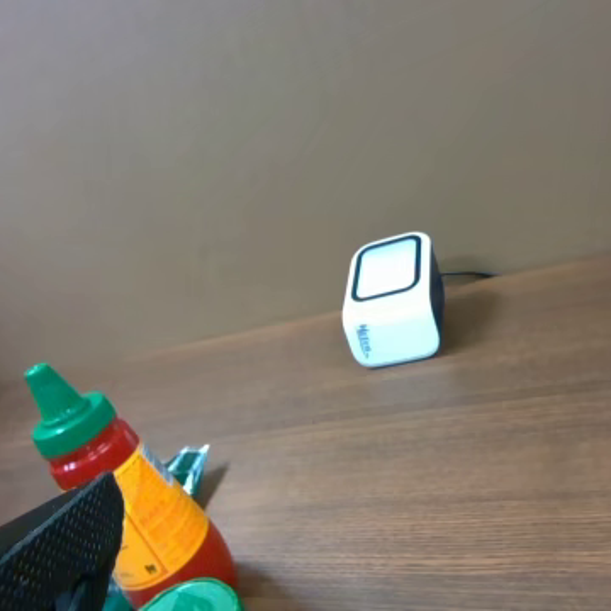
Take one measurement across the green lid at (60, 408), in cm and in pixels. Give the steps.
Real size ≈ 4.7 cm
Edge pixels: (30, 368), (85, 441)
Size in the image = √((85 − 30)² + (441 − 368)²) = 91 px
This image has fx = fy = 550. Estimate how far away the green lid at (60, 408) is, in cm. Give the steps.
Depth = focal length × real size ÷ size in the image = 550 × 4.7 ÷ 91 = 28.4 cm
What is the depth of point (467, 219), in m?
0.611
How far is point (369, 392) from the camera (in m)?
0.506
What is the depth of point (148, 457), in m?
0.310
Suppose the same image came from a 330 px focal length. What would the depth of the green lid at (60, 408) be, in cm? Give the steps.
Depth = focal length × real size ÷ size in the image = 330 × 4.7 ÷ 91 = 17.0 cm
